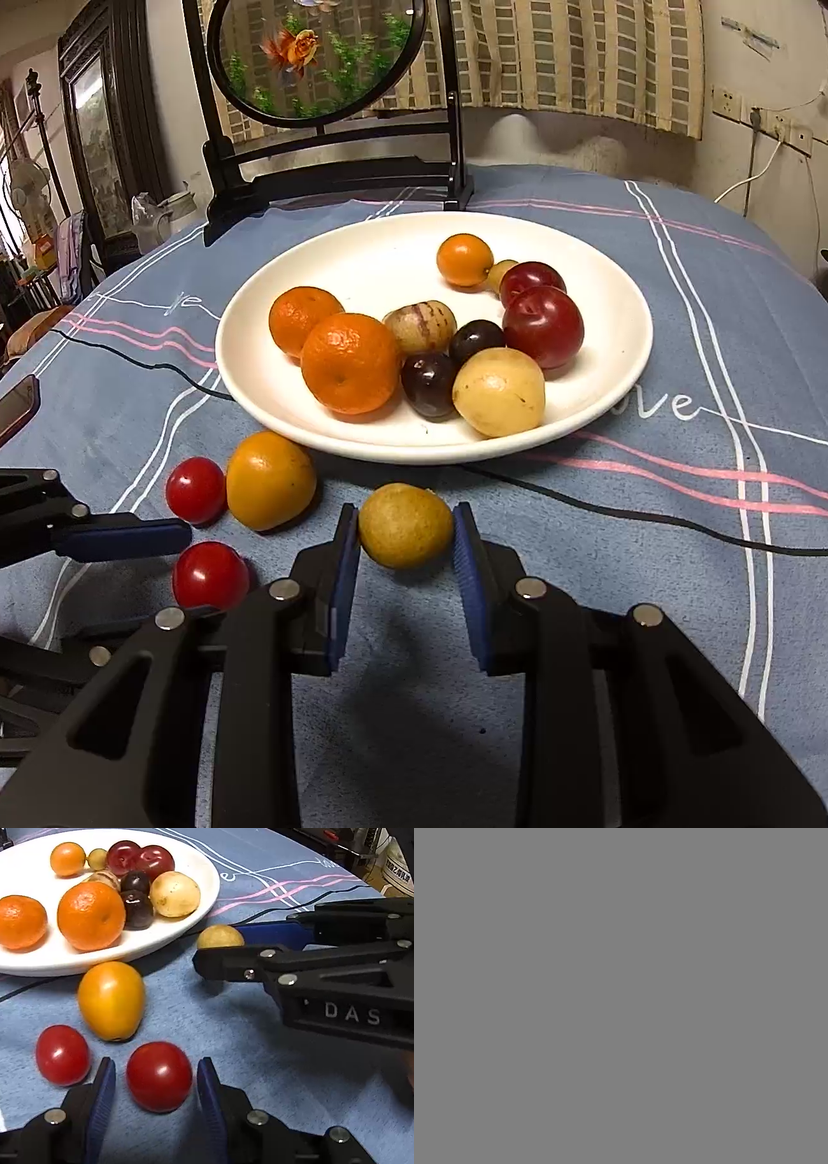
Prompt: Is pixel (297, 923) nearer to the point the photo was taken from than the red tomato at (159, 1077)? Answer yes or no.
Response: No.

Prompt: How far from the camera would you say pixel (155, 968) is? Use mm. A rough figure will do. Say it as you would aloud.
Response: One hundred eighty-five millimetres.

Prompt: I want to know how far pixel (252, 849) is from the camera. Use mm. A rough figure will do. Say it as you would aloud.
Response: Three hundred fifty-six millimetres.

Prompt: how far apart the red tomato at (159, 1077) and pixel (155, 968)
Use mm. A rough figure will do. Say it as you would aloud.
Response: Ninety millimetres.

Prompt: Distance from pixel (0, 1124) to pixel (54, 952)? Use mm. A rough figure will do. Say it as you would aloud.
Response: One hundred twenty-two millimetres.

